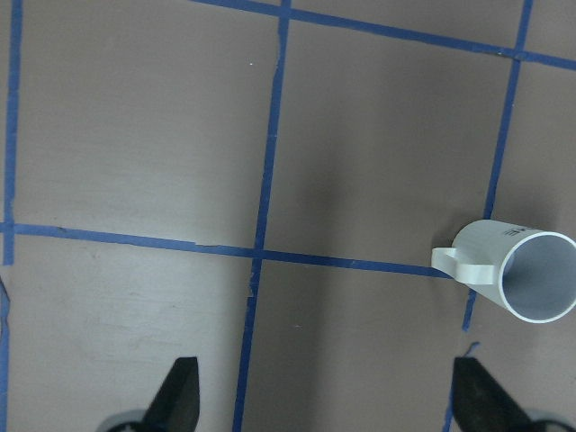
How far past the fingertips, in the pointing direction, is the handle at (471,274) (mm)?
approximately 212 mm
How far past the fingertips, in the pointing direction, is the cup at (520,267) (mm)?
approximately 282 mm
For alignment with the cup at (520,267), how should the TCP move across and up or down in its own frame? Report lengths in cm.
22.9 cm to the right / 2.7 cm down
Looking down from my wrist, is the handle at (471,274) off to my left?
no
